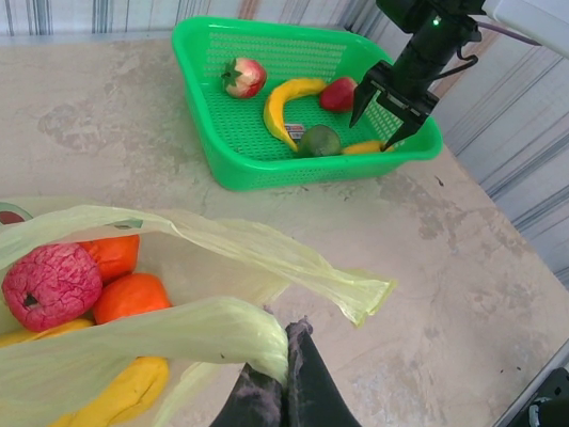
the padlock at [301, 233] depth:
Not visible.
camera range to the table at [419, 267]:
600 mm.
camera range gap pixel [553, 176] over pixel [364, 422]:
279 mm.
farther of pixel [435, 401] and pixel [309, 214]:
Pixel [309, 214].
